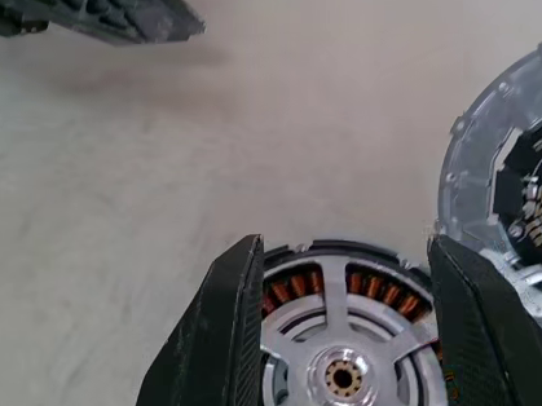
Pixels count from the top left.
Q1. Ranking the spoked rotor located at (342,367) and pixel (318,67) by distance from the camera, which comes out farther?
A1. Pixel (318,67).

Q2. How much further from the camera does pixel (216,124) appear to be than pixel (135,300) in millimetres?
A2. About 52 millimetres.

Q3. Guess how far pixel (290,296) is from the lens. Give it in millimetres.
A3. About 156 millimetres.

Q4. If I'm looking through this camera, how far away is pixel (69,190) in millimetres?
A4. About 213 millimetres.

Q5. Measure how far pixel (110,164) and the spoked rotor located at (342,367) are from each other. Give it in millimetres.
A5. About 134 millimetres.

Q6. How far does pixel (110,164) lie from the point of view of this shot in millimetres?
A6. About 221 millimetres.

Q7. how far apart pixel (528,384) and pixel (216,124)
Give it in millimetres.
A7. About 190 millimetres.

